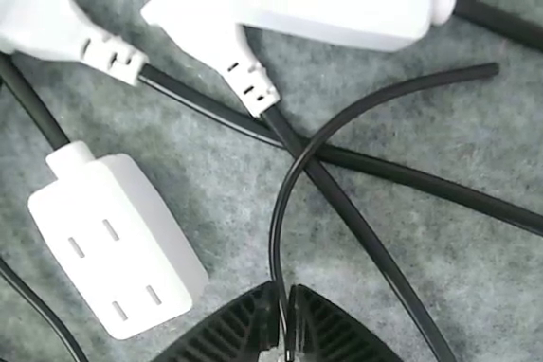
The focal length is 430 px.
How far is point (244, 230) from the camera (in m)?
0.140
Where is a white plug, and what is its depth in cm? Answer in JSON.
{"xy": [106, 223], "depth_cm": 12.2}
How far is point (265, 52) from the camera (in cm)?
12.5
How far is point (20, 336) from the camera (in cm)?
15.9
